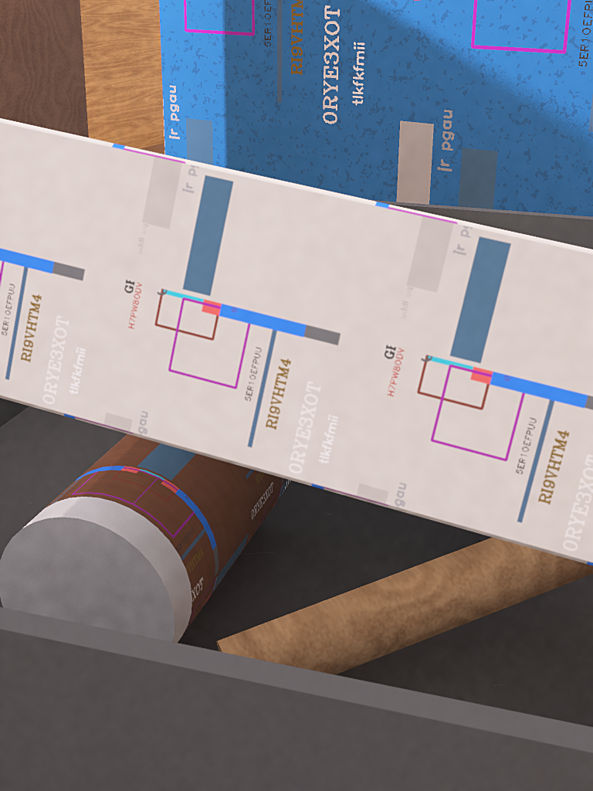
please estimate depth for the point at (421, 670) -> 386 mm
What's the depth of the point at (448, 399) in this frame? -> 205 mm
How much depth separates the point at (525, 228) from the point at (14, 106)? -> 231 mm
What's the camera depth reading for the point at (517, 772)? -> 184 mm
depth of the point at (505, 225) -> 544 mm
Let me know the depth of the point at (191, 479). -> 392 mm
